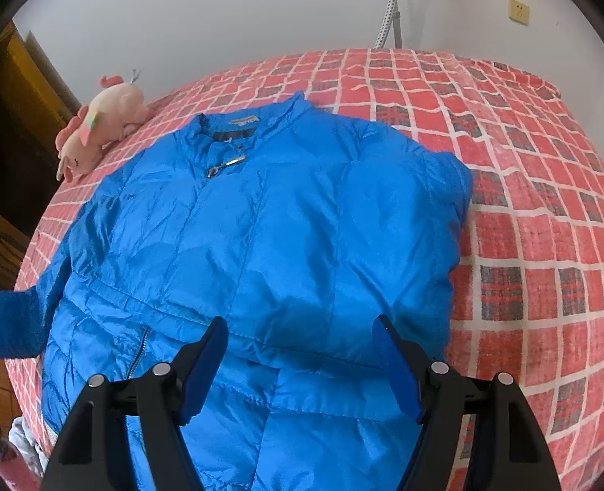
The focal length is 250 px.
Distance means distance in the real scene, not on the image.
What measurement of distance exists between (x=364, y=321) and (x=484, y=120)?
0.975 ft

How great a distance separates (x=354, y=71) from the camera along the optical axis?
0.33 m

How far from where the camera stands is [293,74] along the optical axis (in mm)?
371

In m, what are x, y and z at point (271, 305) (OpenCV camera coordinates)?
(-0.020, 0.039, 0.157)

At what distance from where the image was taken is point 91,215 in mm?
259

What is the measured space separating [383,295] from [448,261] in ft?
0.15

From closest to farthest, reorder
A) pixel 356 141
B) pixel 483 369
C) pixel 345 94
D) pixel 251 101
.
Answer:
pixel 483 369, pixel 356 141, pixel 345 94, pixel 251 101

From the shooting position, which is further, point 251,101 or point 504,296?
point 251,101

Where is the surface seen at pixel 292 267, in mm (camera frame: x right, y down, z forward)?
(-6, 14, 165)

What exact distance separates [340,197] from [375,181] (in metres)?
0.03

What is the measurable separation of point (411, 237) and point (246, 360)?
0.13m

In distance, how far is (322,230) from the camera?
0.565ft

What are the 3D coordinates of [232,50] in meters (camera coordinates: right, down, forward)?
(-0.243, -0.696, 0.652)

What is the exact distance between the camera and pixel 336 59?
380 mm

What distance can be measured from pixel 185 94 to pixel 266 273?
1.868 ft

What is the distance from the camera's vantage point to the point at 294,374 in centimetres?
13.2

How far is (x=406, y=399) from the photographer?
0.07 m

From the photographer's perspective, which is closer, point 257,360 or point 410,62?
point 257,360

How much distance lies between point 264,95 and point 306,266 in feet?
1.06

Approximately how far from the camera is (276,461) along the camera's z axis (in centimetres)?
10.2

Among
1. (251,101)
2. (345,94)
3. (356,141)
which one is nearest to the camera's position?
(356,141)

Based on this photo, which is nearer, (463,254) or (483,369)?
(483,369)

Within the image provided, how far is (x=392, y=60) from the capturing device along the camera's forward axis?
34.1 centimetres
